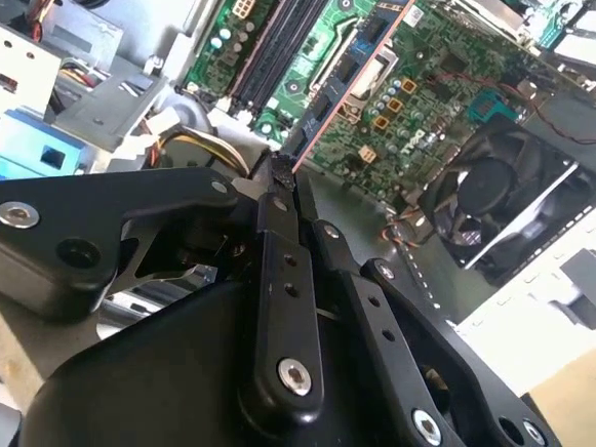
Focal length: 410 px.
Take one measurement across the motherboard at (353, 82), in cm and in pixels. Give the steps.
Physical span ≈ 28.9 cm
Edges: (186, 82), (573, 82)
Span in the image = 573 − 186 = 387 px
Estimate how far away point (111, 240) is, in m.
0.075
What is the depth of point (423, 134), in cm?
36.7
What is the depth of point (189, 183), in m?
0.106
